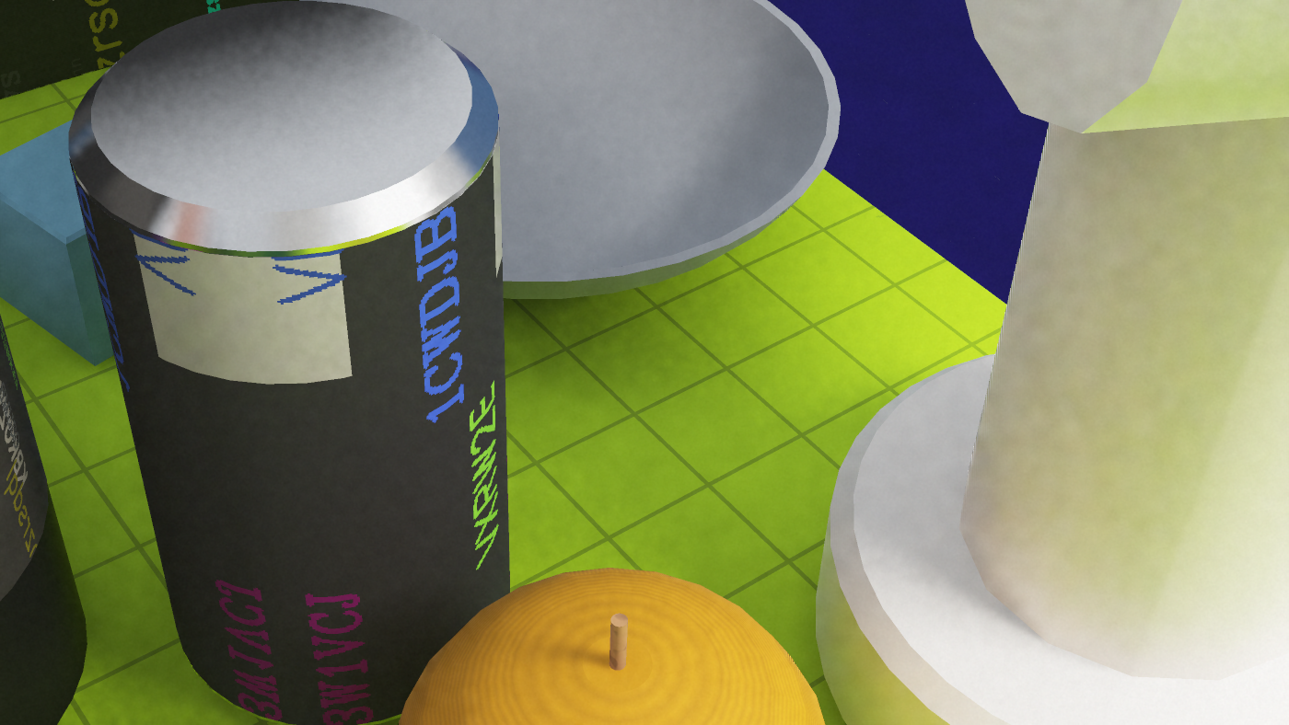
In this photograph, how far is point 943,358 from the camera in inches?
16.26

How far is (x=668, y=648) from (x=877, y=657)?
0.060 meters

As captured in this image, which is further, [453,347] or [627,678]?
[453,347]

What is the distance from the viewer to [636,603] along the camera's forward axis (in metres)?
0.270

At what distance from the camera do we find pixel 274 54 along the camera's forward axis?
27.7 centimetres

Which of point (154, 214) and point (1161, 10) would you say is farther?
point (154, 214)

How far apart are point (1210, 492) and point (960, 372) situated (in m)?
0.092

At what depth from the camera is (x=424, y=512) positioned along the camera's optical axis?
0.294 m

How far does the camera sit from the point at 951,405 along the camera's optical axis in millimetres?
350

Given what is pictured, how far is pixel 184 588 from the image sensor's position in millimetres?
311

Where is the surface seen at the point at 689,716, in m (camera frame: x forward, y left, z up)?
(0.254, -0.007, -0.052)

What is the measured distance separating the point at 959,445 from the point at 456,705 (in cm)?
12.6

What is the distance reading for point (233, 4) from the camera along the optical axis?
0.503 metres

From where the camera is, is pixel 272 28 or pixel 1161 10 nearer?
pixel 1161 10

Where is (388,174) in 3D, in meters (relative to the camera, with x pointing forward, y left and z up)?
(0.255, 0.038, 0.028)

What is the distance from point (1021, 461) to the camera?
29.1 centimetres

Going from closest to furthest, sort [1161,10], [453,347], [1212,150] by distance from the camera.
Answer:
[1161,10] → [1212,150] → [453,347]

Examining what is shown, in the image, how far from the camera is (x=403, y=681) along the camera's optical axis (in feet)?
1.048

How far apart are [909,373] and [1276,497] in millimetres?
145

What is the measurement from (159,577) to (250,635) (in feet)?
0.182

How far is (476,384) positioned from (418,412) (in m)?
0.014

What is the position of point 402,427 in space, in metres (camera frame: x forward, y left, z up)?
(0.278, 0.039, -0.010)

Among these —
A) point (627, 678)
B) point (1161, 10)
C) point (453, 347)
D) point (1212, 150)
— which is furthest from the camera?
point (453, 347)
